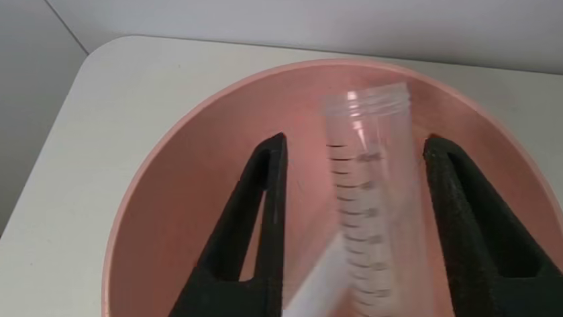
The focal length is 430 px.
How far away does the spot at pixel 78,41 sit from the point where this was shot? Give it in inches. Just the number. 11.5
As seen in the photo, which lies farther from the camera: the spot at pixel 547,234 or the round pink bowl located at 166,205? round pink bowl located at 166,205
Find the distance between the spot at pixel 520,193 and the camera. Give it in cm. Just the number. 14.4
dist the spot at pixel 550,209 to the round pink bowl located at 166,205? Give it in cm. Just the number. 13.5
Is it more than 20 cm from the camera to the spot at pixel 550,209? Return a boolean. False
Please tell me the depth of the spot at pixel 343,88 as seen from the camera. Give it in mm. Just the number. 176
